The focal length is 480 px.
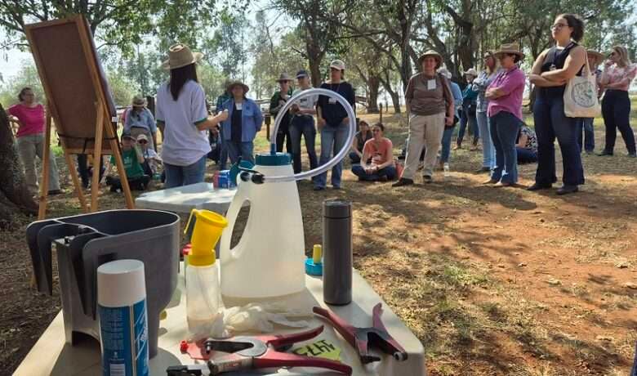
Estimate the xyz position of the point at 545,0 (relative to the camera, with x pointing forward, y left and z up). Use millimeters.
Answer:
(17375, -8167, 6730)

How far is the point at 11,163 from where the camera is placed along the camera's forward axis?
4.86 metres

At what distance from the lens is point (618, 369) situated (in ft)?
7.08

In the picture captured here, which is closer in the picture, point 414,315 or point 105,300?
point 105,300

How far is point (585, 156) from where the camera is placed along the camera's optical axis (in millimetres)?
8086

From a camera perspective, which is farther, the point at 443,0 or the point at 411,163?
the point at 443,0

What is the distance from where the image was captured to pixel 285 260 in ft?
3.88

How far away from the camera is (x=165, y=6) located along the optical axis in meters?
11.7

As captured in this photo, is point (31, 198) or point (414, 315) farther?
point (31, 198)

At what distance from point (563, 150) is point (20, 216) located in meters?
5.62

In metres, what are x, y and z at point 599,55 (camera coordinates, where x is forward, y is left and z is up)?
(7.00, -4.07, 1.92)

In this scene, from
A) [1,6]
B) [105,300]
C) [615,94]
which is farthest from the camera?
[1,6]

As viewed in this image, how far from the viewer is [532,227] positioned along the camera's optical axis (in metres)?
4.37

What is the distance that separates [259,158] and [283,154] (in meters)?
0.06

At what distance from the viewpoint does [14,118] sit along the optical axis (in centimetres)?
675

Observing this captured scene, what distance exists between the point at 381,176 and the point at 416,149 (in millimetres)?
1043

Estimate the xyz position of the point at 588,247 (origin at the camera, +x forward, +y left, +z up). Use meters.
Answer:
(3.78, -2.11, -0.46)

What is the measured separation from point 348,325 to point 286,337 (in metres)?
0.15

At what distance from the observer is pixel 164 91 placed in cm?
335

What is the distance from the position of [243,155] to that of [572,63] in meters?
4.16

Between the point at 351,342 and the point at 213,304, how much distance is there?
1.04 ft

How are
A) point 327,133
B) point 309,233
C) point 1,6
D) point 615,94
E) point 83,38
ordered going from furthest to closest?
point 1,6 → point 615,94 → point 327,133 → point 309,233 → point 83,38

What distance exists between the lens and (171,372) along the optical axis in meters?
0.82
